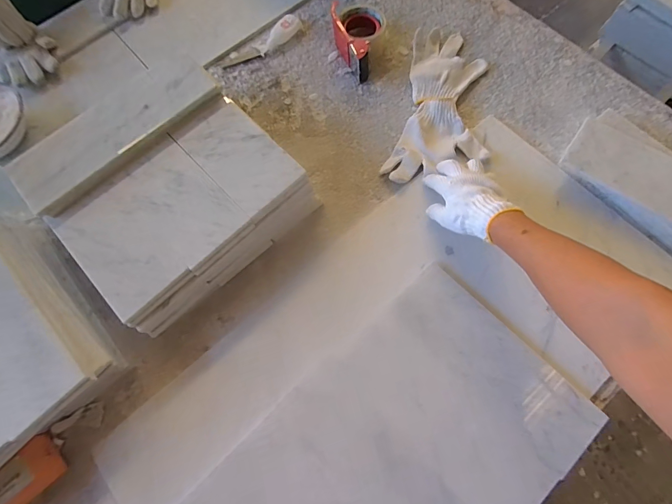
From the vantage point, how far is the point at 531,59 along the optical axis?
67.0cm

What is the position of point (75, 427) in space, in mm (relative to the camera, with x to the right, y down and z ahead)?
(-354, 241, 520)

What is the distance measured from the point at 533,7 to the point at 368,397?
2003 mm

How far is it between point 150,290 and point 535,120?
66.3 centimetres

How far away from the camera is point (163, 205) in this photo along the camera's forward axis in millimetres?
517

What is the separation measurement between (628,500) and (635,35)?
1479mm

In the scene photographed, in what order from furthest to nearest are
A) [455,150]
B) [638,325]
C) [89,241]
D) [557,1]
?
[557,1] > [455,150] > [89,241] > [638,325]

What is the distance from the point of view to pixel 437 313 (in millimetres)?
501

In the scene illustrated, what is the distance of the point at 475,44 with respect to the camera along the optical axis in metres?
0.690

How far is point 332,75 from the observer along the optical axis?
0.691 m

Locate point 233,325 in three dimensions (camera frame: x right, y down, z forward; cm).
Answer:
(-15.2, 11.2, 55.7)

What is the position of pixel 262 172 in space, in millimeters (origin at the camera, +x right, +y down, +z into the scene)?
(-100, -109, 519)

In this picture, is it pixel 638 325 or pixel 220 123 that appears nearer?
pixel 638 325

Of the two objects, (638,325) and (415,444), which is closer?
(638,325)

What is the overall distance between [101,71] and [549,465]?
37.68 inches

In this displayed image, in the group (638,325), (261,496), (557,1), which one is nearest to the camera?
(638,325)

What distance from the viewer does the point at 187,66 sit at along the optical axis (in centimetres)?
56.4

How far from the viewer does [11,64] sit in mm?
704

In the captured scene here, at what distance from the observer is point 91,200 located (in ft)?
1.705

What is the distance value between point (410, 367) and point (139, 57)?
73.5 cm

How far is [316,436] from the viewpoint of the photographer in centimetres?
47.7

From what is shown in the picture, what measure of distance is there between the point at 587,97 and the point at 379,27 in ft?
1.300

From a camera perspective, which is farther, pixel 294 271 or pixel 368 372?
pixel 294 271
